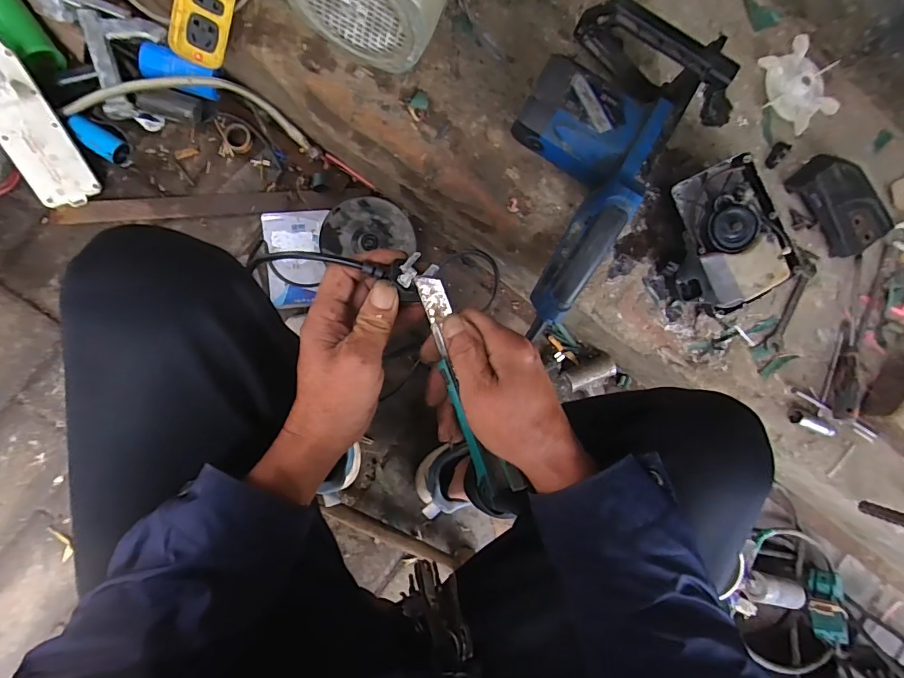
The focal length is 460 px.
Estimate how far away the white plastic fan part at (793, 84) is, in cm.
71.0
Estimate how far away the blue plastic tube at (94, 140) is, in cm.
67.1
